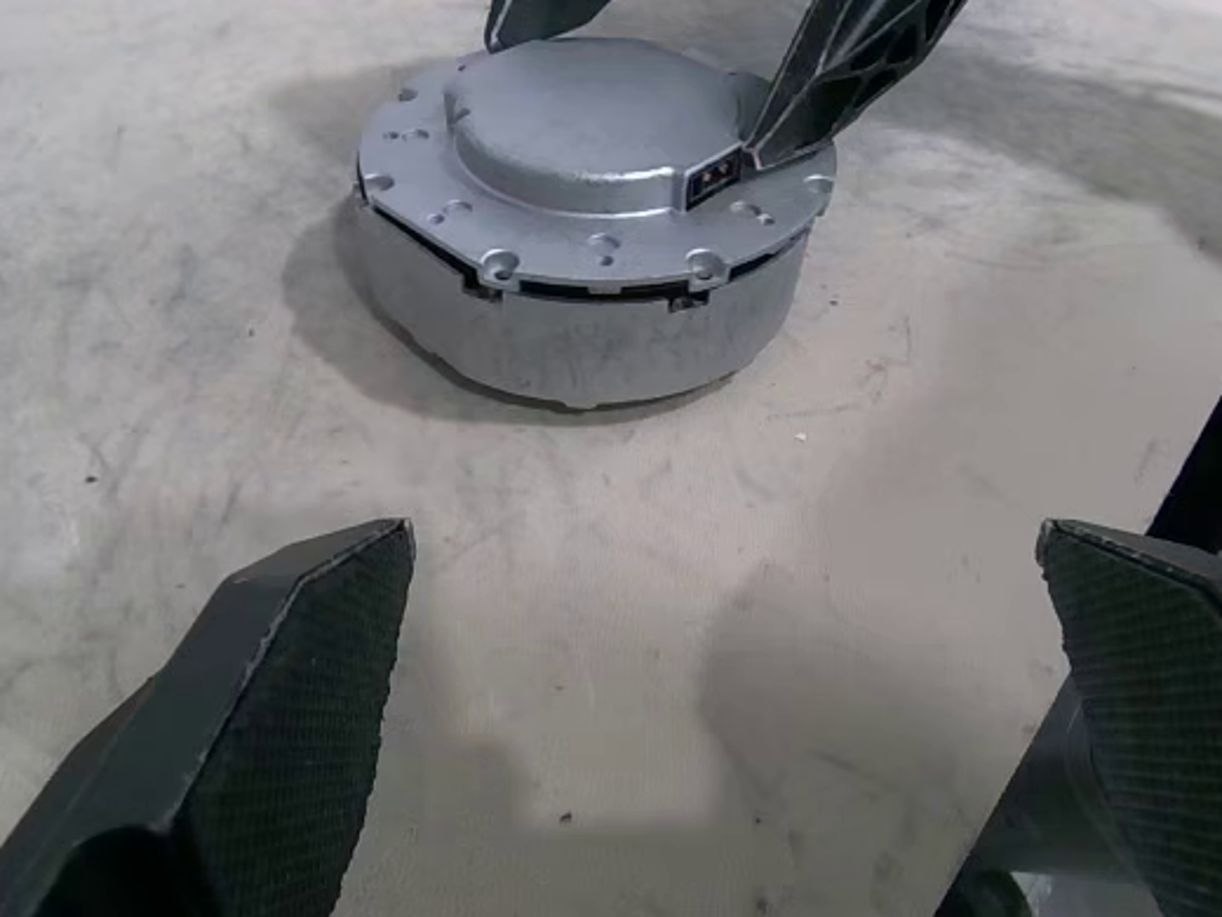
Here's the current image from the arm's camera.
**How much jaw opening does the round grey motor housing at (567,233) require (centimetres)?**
That'd be about 8.8 centimetres.

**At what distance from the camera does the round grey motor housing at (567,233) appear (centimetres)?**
Somewhere near 16.7 centimetres.

